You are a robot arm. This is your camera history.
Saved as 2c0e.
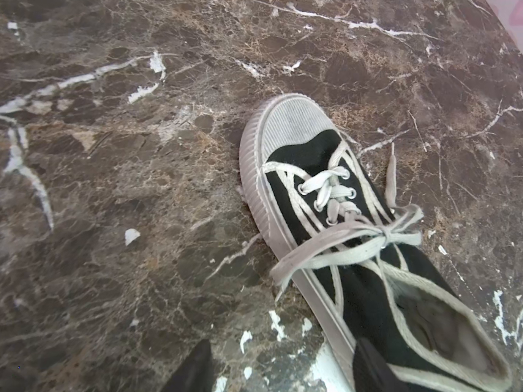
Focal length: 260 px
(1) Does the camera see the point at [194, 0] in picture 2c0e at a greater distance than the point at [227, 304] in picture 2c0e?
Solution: yes
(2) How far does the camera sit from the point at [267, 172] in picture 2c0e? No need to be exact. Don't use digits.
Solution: seven inches
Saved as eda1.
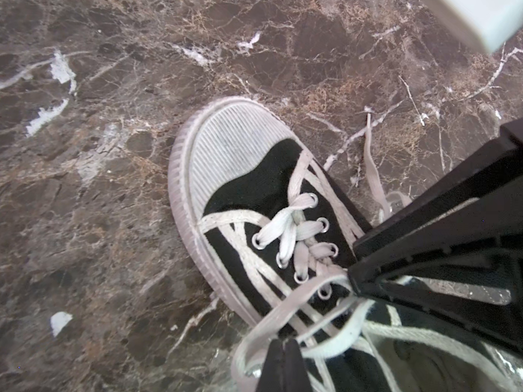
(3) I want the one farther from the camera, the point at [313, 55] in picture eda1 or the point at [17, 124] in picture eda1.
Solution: the point at [313, 55] in picture eda1
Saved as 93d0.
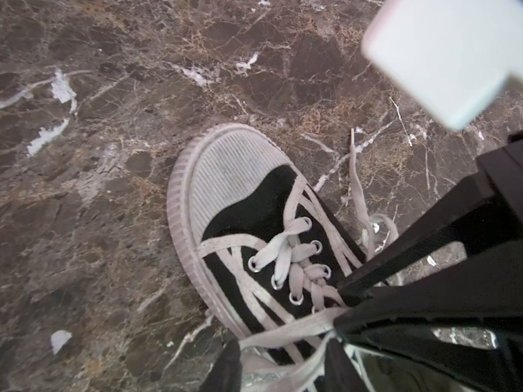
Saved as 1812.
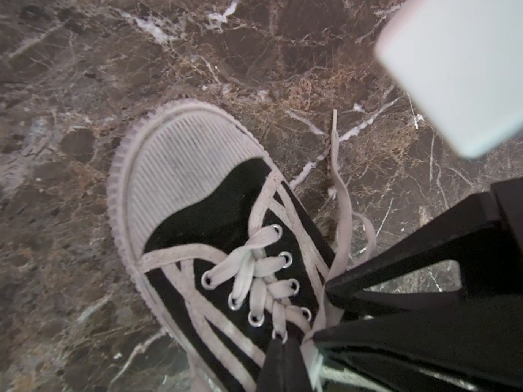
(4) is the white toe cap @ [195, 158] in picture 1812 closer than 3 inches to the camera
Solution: no
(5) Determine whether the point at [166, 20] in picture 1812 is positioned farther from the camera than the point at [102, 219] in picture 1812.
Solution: yes
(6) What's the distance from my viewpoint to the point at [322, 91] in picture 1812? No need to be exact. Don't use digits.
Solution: eight inches
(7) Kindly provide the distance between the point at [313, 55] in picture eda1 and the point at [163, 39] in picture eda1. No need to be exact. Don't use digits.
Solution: five inches
